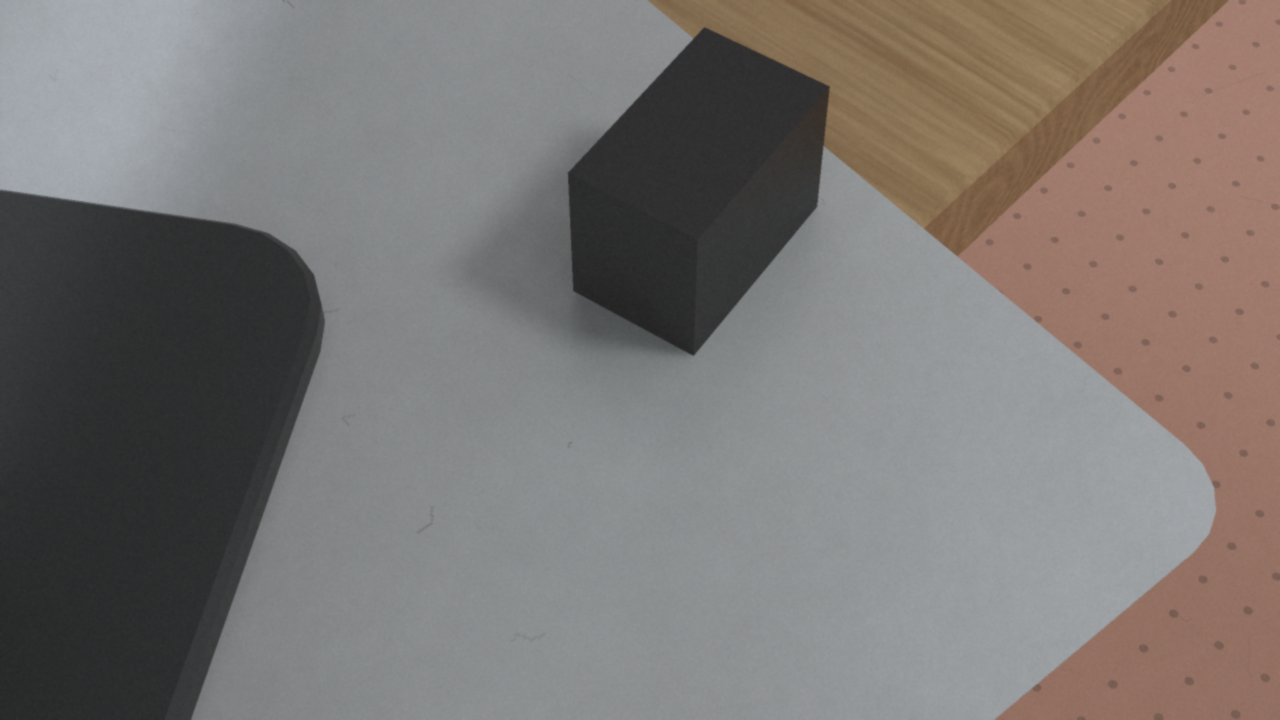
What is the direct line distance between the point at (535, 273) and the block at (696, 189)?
2.0 inches

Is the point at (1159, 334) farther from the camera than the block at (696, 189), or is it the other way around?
the point at (1159, 334)

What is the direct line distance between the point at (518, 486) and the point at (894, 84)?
5.5 inches

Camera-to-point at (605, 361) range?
16.5 inches

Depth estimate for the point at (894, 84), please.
18.4 inches

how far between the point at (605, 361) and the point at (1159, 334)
36.7 inches

